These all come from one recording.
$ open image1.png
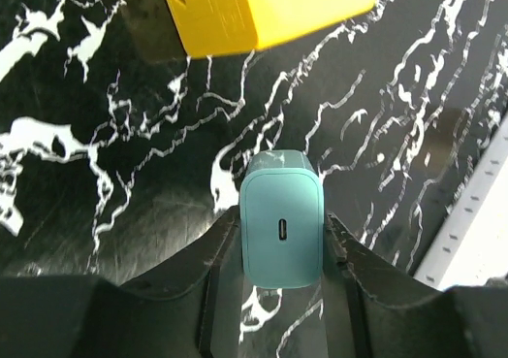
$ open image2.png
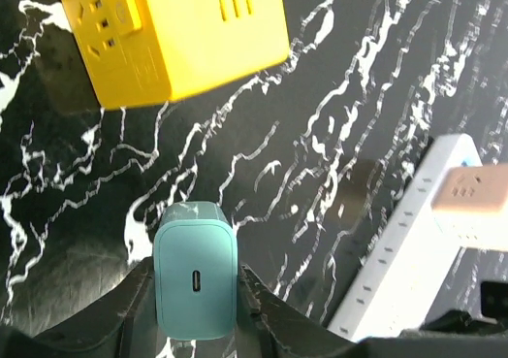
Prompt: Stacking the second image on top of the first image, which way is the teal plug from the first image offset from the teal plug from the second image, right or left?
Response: Right

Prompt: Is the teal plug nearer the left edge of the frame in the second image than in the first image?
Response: Yes

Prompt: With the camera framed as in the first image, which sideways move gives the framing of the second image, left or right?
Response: Right

